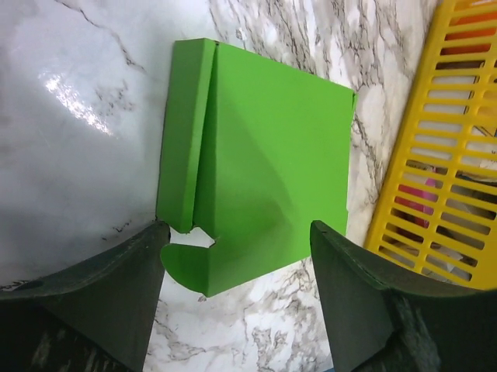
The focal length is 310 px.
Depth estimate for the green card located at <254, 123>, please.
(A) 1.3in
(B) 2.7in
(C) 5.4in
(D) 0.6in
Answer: C
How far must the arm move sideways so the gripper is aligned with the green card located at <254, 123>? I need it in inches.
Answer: 0.3in to the right
